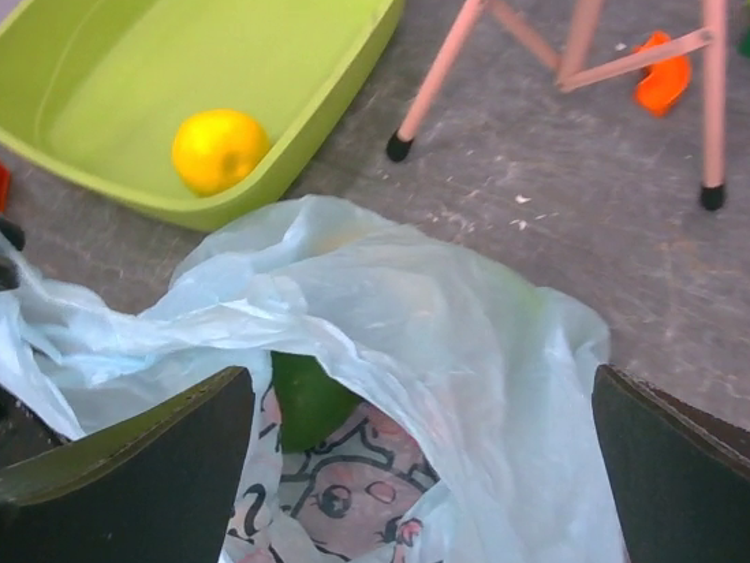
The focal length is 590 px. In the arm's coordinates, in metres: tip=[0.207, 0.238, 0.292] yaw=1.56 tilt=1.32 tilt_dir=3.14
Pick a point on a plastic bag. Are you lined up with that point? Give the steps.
Plastic bag: at (467, 349)
Where the gripper would land if lowered straight down: (431, 487)
Gap right in the picture ≈ 0.018 m
Gap up in the picture ≈ 0.057 m
Picture right, in the arm's axes = (cos(yaw), sin(yaw)) = (cos(1.56), sin(1.56)) = (0.011, 1.000)
Picture up, in the arm's axes = (-sin(yaw), cos(yaw)) = (-1.000, 0.011)
Move = gap right × picture right + gap up × picture up = 0.018 × (0.011, 1.000) + 0.057 × (-1.000, 0.011) = (-0.057, 0.019) m
Target = tip + move = (0.207, 0.238) + (-0.057, 0.019) = (0.150, 0.257) m
Length of the move = √((-0.057)² + 0.019²) = 0.060 m
Lined up (within 0.02 m)? 0.060 ≥ 0.02, so no
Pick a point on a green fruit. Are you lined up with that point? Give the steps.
Green fruit: at (316, 402)
Where the gripper would land if lowered straight down: (431, 487)
Gap right in the picture ≈ -0.075 m
Gap up in the picture ≈ 0.057 m
Picture right, in the arm's axes = (cos(yaw), sin(yaw)) = (cos(1.56), sin(1.56)) = (0.011, 1.000)
Picture up, in the arm's axes = (-sin(yaw), cos(yaw)) = (-1.000, 0.011)
Move = gap right × picture right + gap up × picture up = -0.075 × (0.011, 1.000) + 0.057 × (-1.000, 0.011) = (-0.058, -0.074) m
Target = tip + move = (0.207, 0.238) + (-0.058, -0.074) = (0.149, 0.164) m
Length of the move = √((-0.058)² + (-0.074)²) = 0.094 m
Lined up (within 0.02 m)? 0.094 ≥ 0.02, so no
